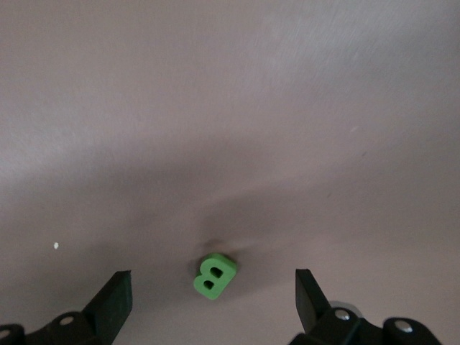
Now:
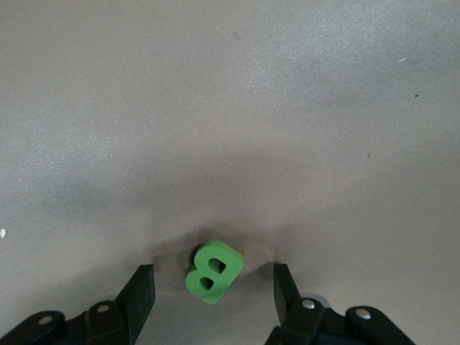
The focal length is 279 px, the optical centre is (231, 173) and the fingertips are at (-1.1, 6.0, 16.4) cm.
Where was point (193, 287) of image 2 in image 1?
[199, 288]
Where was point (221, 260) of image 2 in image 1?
[220, 268]
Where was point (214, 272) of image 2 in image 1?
[214, 277]
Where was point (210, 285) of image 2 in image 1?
[211, 286]
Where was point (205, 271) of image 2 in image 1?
[208, 276]
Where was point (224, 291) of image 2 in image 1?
[222, 290]
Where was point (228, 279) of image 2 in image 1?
[224, 282]
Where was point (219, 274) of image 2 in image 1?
[218, 278]
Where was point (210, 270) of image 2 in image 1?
[211, 275]
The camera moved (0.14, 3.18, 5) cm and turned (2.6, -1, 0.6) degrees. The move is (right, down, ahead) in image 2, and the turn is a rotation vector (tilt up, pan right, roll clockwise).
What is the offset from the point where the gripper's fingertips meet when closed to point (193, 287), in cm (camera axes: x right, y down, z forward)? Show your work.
Match in image 1: (199, 288)
Lens distortion: small
Without the rotation = (199, 288) rotated by (-2.6, 1, -0.6) degrees = (205, 303)
Disparity in y = 303 - 287 = 16 px
Pixels from centre = 303 - 173 = 130 px
Depth = (focal length × move down - pixels from centre × move ahead) / disparity = (279 × 3.18 - 130 × 5) / 16 = (887.22 - 650) / 16 = 237.22 / 16 = 14.8 cm
Right of the camera = (x - centre x) × depth / focal length = (193 - 231) × 14.8 / 279 = -2.0 cm
Down from the camera = (y - centre y) × depth / focal length = (287 - 173) × 14.8 / 279 = 6.0 cm
Offset = (right, down, depth) - fingertips = (-2.0, 6.0, 14.8) - (-1.1, 6.0, 16.4) = (-0.9, 0.0, -1.6) cm
If I closed now, would that point be between the fingertips? yes
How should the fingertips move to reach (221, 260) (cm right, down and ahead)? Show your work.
Match in image 1: (220, 268)
Lens distortion: small
Without the rotation = (220, 268) rotated by (-2.6, 1, -0.6) degrees = (226, 282)
Disparity in y = 282 - 260 = 22 px
Pixels from centre = 282 - 173 = 109 px
Depth = (focal length × move down - pixels from centre × move ahead) / disparity = (279 × 3.18 - 109 × 5) / 22 = (887.22 - 545) / 22 = 342.22 / 22 = 15.6 cm
Right of the camera = (x - centre x) × depth / focal length = (221 - 231) × 15.6 / 279 = -0.6 cm
Down from the camera = (y - centre y) × depth / focal length = (260 - 173) × 15.6 / 279 = 4.9 cm
Offset = (right, down, depth) - fingertips = (-0.6, 4.9, 15.6) - (-1.1, 6.0, 16.4) = (0.5, -1.1, -0.8) cm
If I closed now, would that point be between the fingertips? maybe
